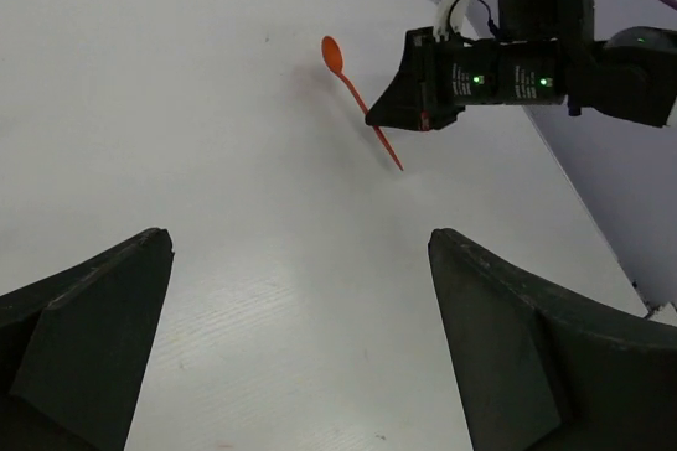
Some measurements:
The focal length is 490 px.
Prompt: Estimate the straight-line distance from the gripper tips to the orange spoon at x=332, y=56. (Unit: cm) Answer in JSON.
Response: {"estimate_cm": 45.0}

